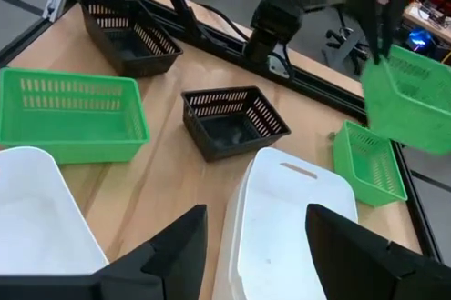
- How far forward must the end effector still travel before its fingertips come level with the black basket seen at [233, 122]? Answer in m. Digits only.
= 0.409
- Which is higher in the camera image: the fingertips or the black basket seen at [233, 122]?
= the black basket seen at [233, 122]
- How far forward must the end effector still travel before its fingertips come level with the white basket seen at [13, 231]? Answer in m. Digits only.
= 0.152
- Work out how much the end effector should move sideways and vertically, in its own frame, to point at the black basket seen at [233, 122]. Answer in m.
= 0.001 to the left; 0.053 down
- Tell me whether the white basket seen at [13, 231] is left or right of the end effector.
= left
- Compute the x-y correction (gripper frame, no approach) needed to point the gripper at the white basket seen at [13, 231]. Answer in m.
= 0.222 to the left; 0.106 down
